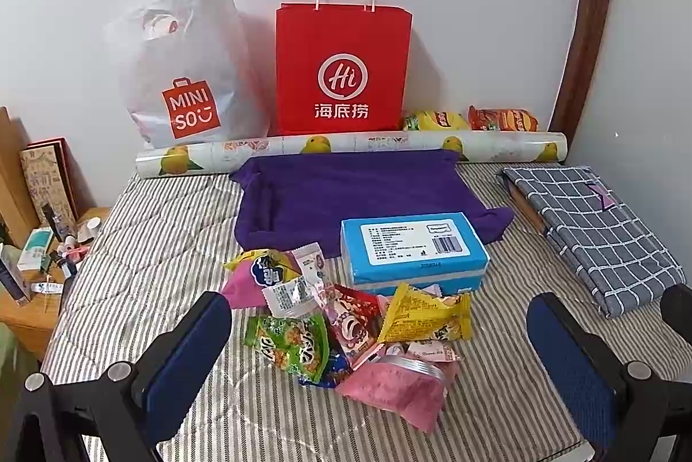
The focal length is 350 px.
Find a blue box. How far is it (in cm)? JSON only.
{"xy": [415, 255], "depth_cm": 37.5}
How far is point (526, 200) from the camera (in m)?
0.565
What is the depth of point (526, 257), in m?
0.470
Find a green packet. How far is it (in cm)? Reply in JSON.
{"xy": [288, 347], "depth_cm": 28.6}
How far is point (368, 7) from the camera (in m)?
0.584
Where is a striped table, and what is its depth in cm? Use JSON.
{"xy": [167, 232], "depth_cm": 44.4}
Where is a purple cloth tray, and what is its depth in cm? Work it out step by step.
Position in the image: (352, 197)
Opposite edges: (238, 209), (480, 200)
Size in the image = √((480 − 238)² + (209 − 200)²) = 242 px
Actual size ≈ 34.9 cm
Depth = focal length × actual size / size in the image = 350 × 34.9 / 242 = 50.5 cm
